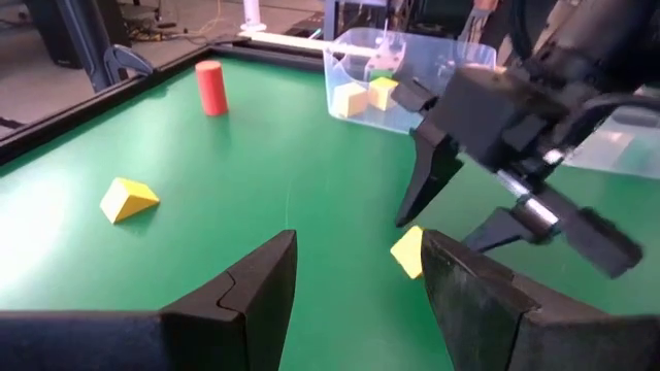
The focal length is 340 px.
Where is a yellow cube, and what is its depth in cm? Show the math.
Position in the image: (349, 97)
Edge pixels: (333, 99), (367, 99)
Span in pixels = 367 - 333 = 34 px
True span ≈ 4.3 cm
Distance = focal length · true span / span in pixels = 340 · 4.3 / 34 = 43.0 cm
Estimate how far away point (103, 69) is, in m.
1.60
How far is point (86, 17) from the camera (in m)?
1.44
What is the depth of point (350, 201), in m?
0.31
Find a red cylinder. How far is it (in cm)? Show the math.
Position in the image: (209, 67)
Edge pixels: (207, 61), (215, 114)
Span in pixels = √((215 - 207)² + (114 - 61)²) = 54 px
True span ≈ 6.4 cm
Distance = focal length · true span / span in pixels = 340 · 6.4 / 54 = 40.3 cm
